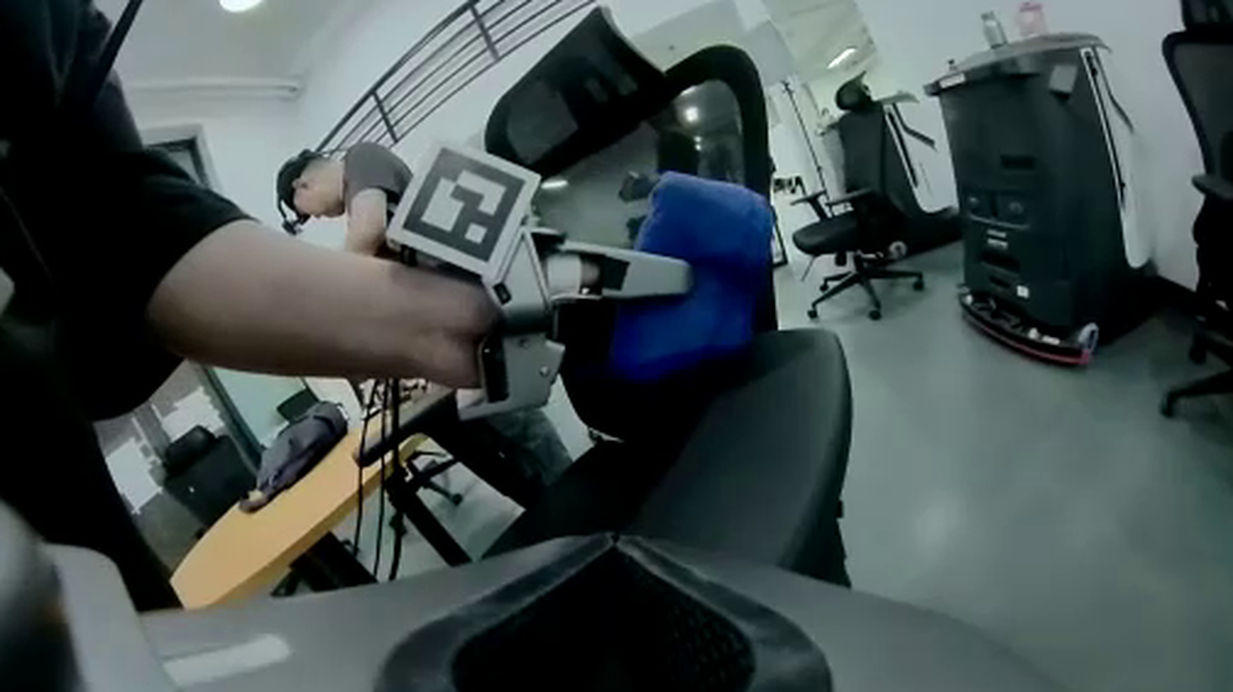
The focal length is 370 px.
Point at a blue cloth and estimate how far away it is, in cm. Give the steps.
Pixel: (703, 223)
Endpoints: (671, 371), (722, 185)
Size in the image = √((722 − 671)² + (371 − 185)²) = 193 px
Physical size ≈ 13.7 cm
Distance = focal length × physical size / size in the image = 370 × 13.7 / 193 = 26.3 cm
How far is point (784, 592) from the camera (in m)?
0.07
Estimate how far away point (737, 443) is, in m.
0.19
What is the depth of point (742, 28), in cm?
244.9
